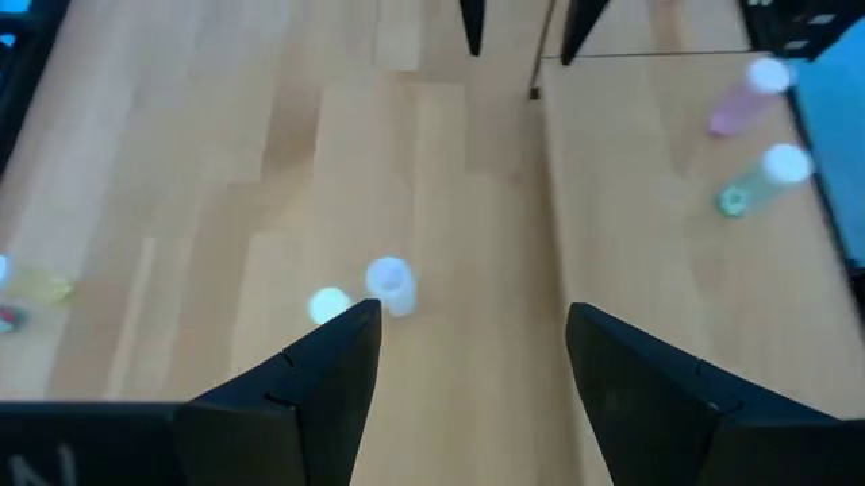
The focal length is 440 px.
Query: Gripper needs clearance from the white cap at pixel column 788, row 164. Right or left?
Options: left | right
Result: left
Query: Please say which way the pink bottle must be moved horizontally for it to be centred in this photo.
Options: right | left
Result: left
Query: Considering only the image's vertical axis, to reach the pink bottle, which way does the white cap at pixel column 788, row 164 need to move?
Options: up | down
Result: up
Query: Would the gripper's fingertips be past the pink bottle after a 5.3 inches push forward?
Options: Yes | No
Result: No
